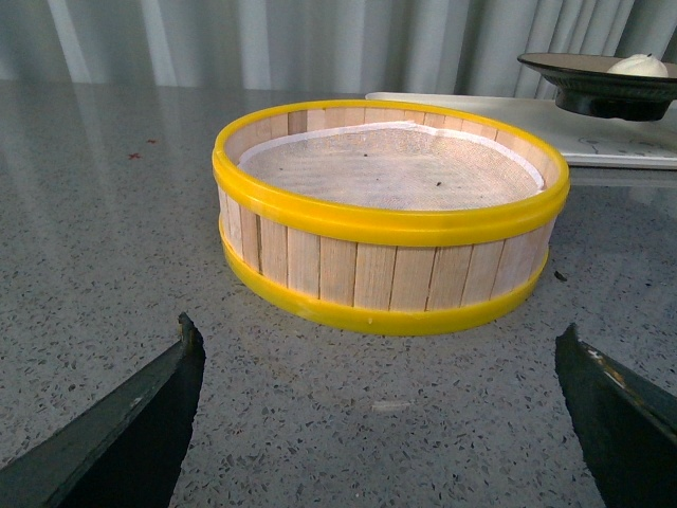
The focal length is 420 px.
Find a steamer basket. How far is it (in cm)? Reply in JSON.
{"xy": [361, 269], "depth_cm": 19.4}
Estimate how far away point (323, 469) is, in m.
0.15
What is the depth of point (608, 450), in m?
0.08
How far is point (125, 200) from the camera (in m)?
0.33
